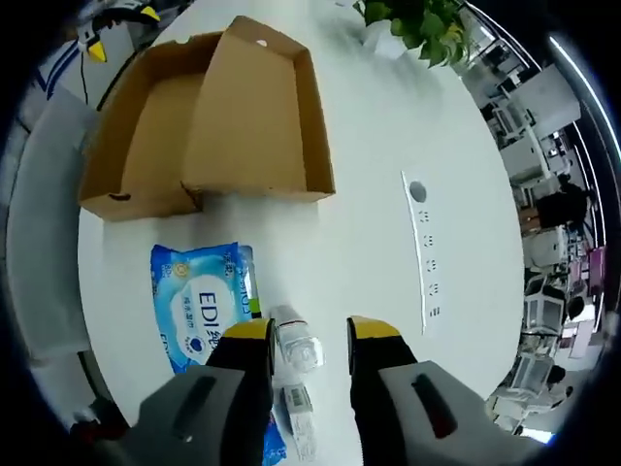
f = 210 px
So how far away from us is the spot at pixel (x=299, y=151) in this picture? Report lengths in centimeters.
26.0 centimeters

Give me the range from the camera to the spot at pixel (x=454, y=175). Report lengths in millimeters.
362 millimeters

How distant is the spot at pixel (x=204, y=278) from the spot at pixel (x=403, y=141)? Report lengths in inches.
15.3 inches

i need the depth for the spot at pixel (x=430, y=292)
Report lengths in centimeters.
29.0 centimeters

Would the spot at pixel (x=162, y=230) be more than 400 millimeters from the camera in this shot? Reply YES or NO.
NO

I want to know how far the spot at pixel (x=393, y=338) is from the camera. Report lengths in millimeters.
82 millimeters

